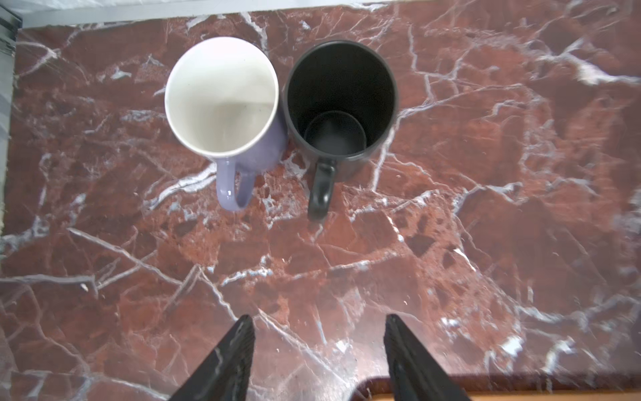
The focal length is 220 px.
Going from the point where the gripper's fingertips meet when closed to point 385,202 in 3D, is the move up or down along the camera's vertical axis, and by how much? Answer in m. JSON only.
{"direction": "up", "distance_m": 0.048}

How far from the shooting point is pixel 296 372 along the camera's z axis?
22.9 cm

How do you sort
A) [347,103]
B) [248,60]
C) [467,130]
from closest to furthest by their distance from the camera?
[248,60], [347,103], [467,130]

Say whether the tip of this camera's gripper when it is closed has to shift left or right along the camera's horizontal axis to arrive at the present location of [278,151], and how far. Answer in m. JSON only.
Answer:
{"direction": "left", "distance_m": 0.039}

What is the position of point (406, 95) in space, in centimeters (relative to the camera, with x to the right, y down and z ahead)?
(9.9, -11.1, 25.6)

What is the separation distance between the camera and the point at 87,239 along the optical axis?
0.809 feet

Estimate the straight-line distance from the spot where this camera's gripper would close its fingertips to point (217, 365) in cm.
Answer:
4.1

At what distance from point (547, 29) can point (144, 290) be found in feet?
1.735

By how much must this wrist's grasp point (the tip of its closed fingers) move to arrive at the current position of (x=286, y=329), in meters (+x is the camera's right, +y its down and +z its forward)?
(-0.034, 0.075, 0.139)

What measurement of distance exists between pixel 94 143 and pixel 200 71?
0.180m

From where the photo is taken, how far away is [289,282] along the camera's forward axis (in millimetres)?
238

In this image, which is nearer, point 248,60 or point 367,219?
point 248,60

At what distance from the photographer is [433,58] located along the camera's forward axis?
259mm

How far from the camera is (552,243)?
0.237 meters

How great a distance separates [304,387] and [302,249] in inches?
5.05

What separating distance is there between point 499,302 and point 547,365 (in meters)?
0.070

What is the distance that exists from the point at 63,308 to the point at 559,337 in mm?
517

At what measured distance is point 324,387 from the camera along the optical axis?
0.227 metres

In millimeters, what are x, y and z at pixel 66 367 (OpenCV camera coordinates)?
(-263, 163, 234)

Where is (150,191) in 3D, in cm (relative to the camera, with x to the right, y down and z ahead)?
(-18.9, -0.8, 25.1)

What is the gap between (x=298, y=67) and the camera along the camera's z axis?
160 mm

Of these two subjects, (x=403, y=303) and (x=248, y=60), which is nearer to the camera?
(x=248, y=60)

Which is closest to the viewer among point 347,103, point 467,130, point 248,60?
point 248,60

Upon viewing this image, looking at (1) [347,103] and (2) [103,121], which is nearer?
(1) [347,103]

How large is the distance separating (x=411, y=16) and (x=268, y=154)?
0.234 meters

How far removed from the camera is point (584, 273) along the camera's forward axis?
23.3 centimetres

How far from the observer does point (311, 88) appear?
0.191 m
